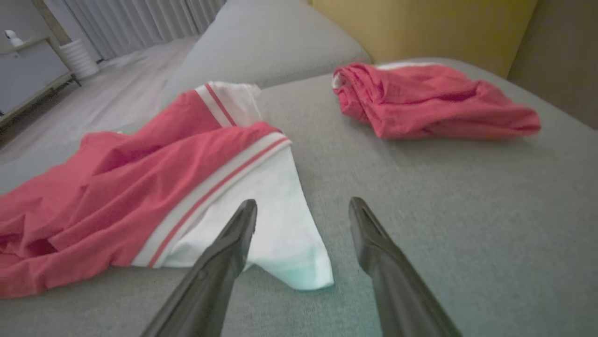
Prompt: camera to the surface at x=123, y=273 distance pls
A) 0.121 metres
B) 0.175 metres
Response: B) 0.175 metres

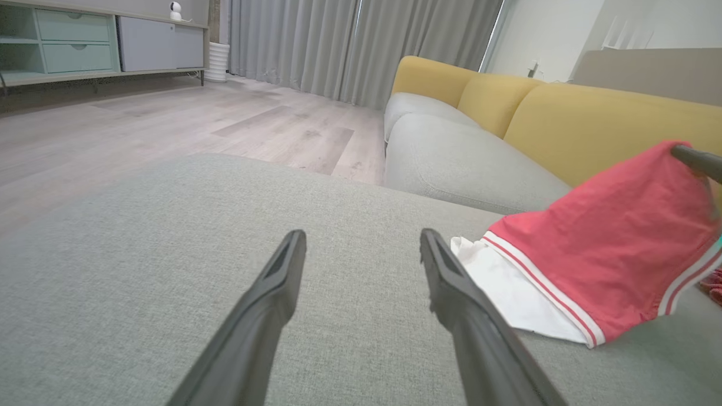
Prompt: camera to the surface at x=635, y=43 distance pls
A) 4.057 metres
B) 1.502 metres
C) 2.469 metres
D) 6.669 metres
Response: B) 1.502 metres

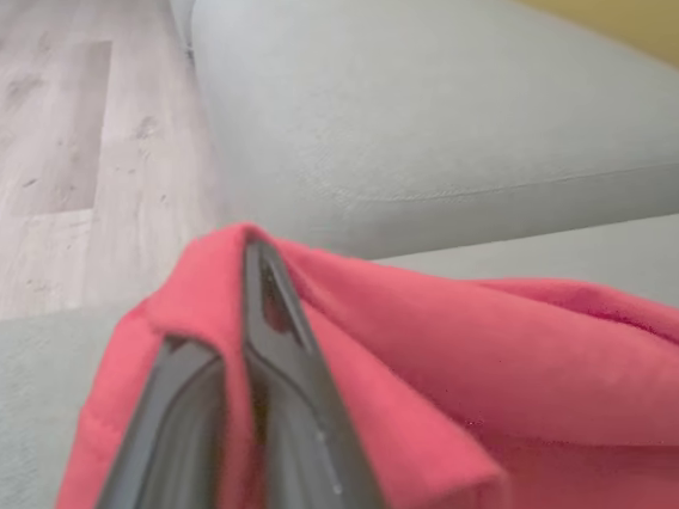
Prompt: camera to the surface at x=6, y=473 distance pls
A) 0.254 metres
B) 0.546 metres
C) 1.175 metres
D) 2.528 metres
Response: A) 0.254 metres

